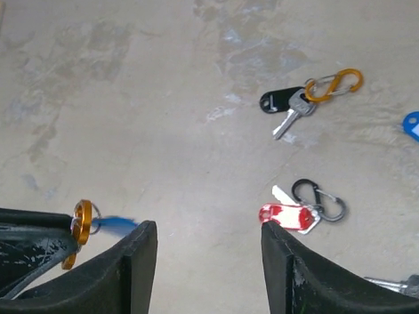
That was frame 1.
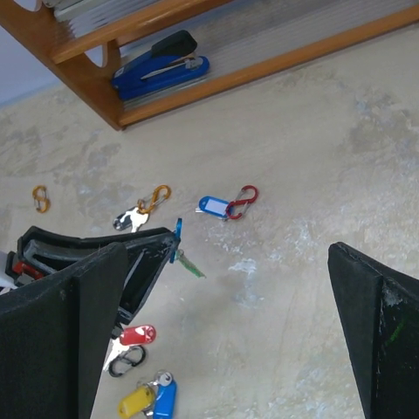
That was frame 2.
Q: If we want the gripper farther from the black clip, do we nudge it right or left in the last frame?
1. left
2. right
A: 2.
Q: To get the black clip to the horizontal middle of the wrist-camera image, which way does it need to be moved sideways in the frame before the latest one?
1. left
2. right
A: 1.
